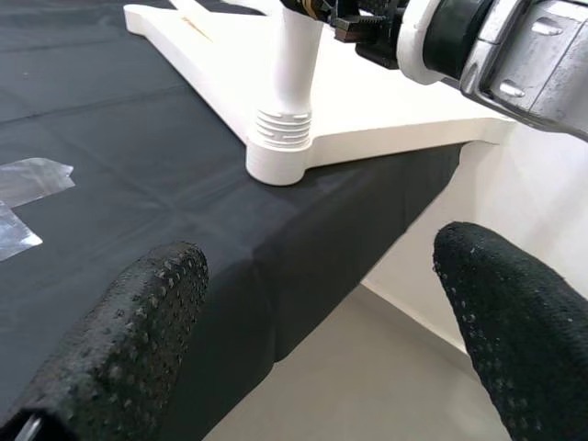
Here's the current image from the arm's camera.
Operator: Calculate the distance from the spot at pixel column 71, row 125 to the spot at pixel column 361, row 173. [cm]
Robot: 26.1 cm
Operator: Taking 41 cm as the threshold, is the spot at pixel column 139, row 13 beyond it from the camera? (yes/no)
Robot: yes
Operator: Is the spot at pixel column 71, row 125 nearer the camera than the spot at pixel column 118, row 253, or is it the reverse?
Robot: the spot at pixel column 118, row 253
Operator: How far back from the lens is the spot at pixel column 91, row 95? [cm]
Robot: 37.1 cm
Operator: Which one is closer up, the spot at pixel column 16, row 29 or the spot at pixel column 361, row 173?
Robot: the spot at pixel column 361, row 173
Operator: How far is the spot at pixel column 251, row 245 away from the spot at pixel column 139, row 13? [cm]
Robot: 46.8 cm
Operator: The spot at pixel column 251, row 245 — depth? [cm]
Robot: 24.2 cm
